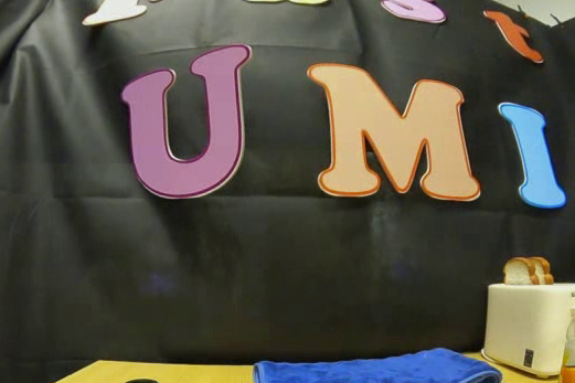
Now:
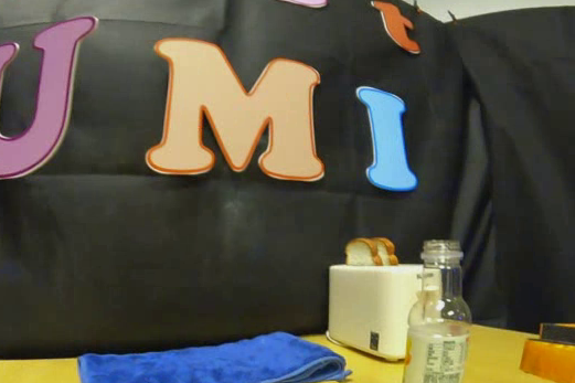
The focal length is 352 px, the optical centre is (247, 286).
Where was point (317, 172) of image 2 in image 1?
[474, 192]
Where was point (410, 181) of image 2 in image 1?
[559, 198]
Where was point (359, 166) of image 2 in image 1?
[511, 184]
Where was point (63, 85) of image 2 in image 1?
[233, 112]
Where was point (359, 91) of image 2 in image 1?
[500, 107]
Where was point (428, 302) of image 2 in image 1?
out of view
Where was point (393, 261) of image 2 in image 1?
[549, 279]
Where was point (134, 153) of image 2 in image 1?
[304, 176]
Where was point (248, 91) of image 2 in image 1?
[402, 113]
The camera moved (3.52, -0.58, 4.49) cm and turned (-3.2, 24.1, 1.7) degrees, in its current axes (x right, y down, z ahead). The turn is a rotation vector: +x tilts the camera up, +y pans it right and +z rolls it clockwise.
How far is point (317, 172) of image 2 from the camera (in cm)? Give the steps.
Match in image 1: (474, 192)
Lens distortion: too large to triangulate
Depth ≈ 65.6 cm
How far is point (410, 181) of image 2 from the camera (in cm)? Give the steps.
Match in image 1: (559, 198)
Lens distortion: too large to triangulate
Depth ≈ 72.7 cm
